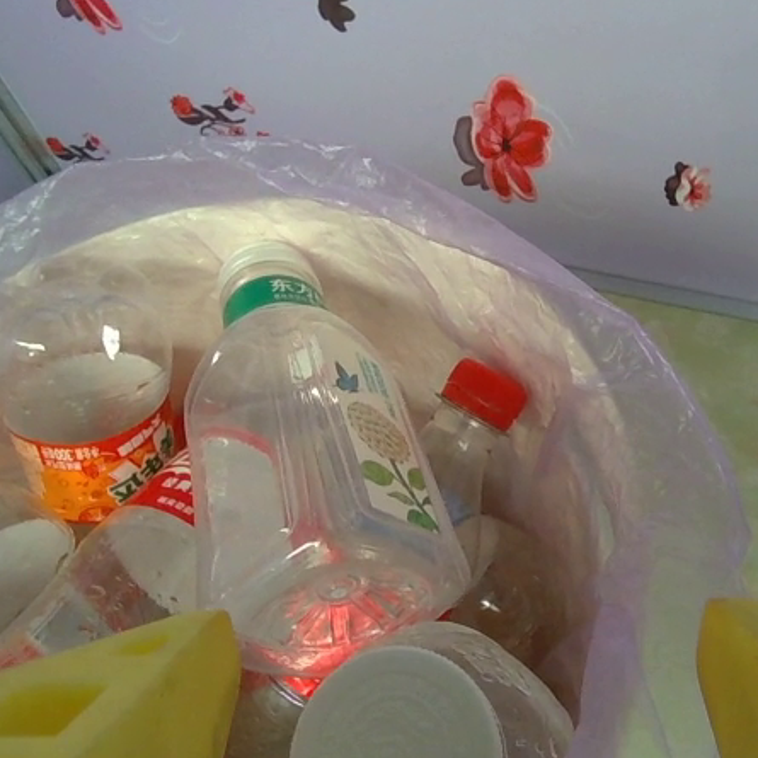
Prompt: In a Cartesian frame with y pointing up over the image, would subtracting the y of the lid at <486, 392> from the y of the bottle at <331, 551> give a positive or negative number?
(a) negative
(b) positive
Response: (a) negative

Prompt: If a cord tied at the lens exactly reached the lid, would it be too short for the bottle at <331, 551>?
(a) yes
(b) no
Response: (b) no

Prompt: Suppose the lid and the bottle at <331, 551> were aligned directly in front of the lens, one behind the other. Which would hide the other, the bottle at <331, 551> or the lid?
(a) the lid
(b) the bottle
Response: (b) the bottle

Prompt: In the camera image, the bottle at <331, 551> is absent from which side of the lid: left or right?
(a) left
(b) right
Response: (b) right

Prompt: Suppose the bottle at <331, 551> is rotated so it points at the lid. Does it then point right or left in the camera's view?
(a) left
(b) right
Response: (b) right

